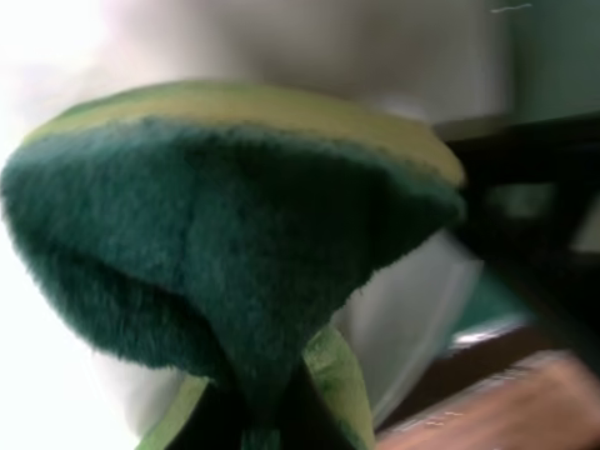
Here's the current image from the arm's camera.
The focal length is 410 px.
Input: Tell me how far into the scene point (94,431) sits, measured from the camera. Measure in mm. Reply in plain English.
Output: From the viewpoint of this photo, point (94,431) is 110 millimeters away.
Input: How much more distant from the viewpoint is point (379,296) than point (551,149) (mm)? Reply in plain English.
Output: The extra depth of point (379,296) over point (551,149) is 48 millimeters.
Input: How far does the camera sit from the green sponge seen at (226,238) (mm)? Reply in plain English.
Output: The green sponge seen at (226,238) lies at roughly 69 millimeters from the camera.
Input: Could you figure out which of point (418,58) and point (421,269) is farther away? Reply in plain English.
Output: Of point (418,58) and point (421,269), the one with the larger depth is point (421,269).
